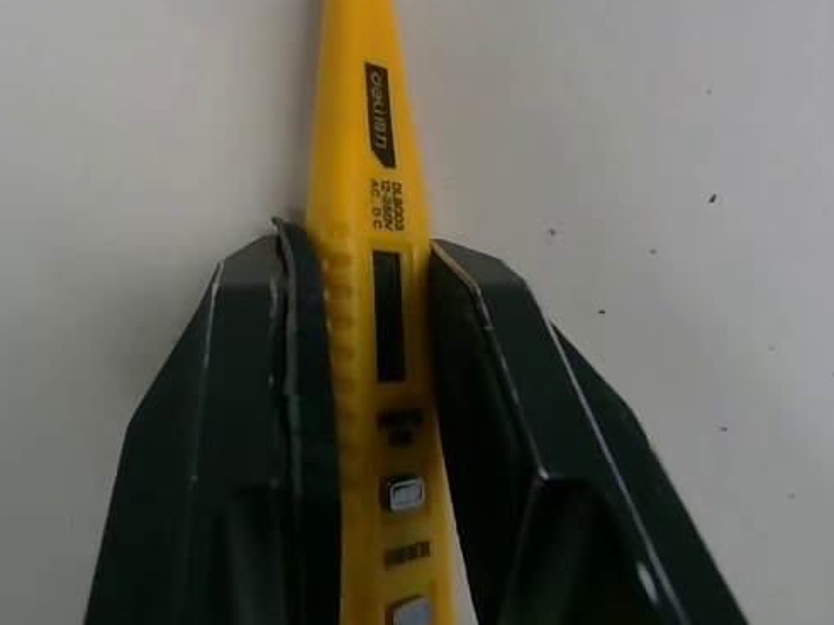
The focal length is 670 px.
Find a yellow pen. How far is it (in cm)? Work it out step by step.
Location: (358, 80)
Edges: (308, 238), (428, 229)
Size in pixels = sqrt((428 - 308)^2 + (238 - 229)^2) = 120 px
Real size: about 1.8 cm
Distance = focal length * real size / size in pixels = 670 * 1.8 / 120 = 10.1 cm
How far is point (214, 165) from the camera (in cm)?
10.0
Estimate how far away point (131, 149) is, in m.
0.101
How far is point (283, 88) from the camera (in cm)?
10.3
